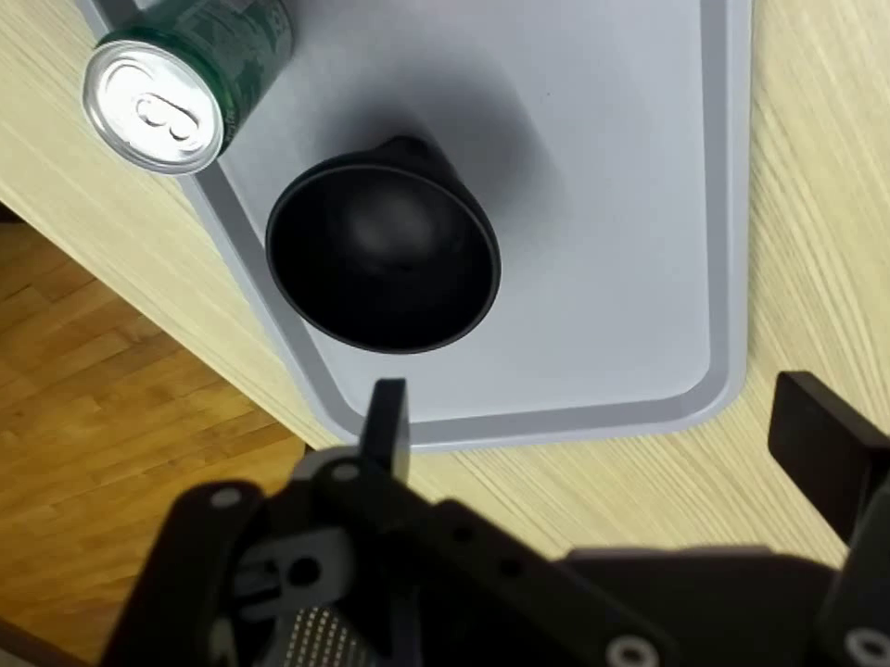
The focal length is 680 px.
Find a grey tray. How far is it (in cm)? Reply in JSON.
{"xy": [578, 100], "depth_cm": 34.6}
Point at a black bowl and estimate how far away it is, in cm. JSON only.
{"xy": [385, 262], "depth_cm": 40.3}
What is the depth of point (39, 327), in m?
1.54
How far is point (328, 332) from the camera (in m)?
0.38
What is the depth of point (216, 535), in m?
0.10
